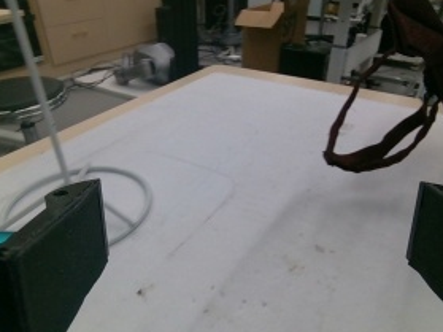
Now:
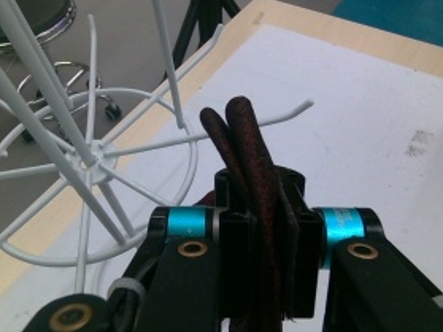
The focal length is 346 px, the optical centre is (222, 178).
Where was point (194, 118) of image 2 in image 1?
[141, 115]
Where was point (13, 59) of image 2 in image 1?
[5, 150]
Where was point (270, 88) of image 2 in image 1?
[213, 101]
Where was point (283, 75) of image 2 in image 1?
[226, 95]
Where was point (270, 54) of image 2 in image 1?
[217, 85]
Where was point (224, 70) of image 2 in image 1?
[176, 92]
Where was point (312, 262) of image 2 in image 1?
on the gripper
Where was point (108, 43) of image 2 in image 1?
hidden
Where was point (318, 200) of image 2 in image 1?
[244, 159]
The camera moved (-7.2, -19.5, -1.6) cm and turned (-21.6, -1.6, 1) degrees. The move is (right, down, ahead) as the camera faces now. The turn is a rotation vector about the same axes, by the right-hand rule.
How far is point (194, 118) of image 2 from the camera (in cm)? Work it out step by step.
Same point in image 1: (141, 115)
Lens distortion: small
Corrected for the turn = (141, 115) rotated by (21.6, 1.6, -1) degrees = (137, -35)
Disparity in y = -35 - 118 = -153 px
Pixels from centre = -35 - 178 = -213 px
Depth = (focal length · move down - pixels from centre · move ahead) / disparity = (346 · (-19.5) - (-213) · (-1.6)) / (-153) = (-6747 - 340.8) / (-153) = -7087.8 / (-153) = 46.3 cm
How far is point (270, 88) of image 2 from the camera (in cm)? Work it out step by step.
Same point in image 1: (213, 101)
Lens distortion: small
Corrected for the turn = (213, 101) rotated by (21.6, 1.6, -1) degrees = (219, -56)
Disparity in y = -56 - 88 = -144 px
Pixels from centre = -56 - 178 = -234 px
Depth = (focal length · move down - pixels from centre · move ahead) / disparity = (346 · (-19.5) - (-234) · (-1.6)) / (-144) = (-6747 - 374.4) / (-144) = -7121.4 / (-144) = 49.5 cm
